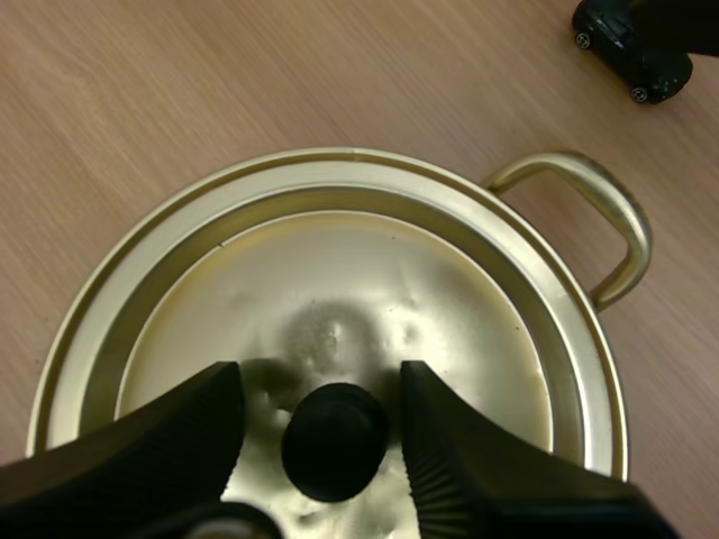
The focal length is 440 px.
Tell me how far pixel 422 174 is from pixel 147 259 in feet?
0.298

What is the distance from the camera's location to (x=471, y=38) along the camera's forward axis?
0.772ft

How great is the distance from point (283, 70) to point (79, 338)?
16.3 centimetres

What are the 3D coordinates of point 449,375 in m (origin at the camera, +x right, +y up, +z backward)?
(0.027, -0.035, -0.142)

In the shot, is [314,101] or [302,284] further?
[314,101]

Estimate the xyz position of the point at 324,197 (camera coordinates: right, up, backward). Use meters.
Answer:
(-0.014, 0.023, -0.143)

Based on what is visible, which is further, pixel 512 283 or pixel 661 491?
pixel 661 491

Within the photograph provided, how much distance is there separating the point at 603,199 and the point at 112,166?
0.216 metres

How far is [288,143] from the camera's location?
0.723ft

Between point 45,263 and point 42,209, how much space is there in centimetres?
2.7

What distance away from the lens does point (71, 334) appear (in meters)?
0.133

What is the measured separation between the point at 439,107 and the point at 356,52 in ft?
0.175

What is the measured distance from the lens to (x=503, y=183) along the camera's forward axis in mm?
144

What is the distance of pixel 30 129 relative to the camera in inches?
8.50

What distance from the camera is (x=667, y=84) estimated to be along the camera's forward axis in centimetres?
21.9

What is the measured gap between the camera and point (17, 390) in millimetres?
194

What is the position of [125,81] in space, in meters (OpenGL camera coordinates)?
(-0.125, 0.096, -0.222)

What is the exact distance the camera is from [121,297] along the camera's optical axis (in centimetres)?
13.4

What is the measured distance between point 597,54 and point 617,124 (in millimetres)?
39

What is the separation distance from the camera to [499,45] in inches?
9.26

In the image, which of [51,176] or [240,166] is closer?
[240,166]
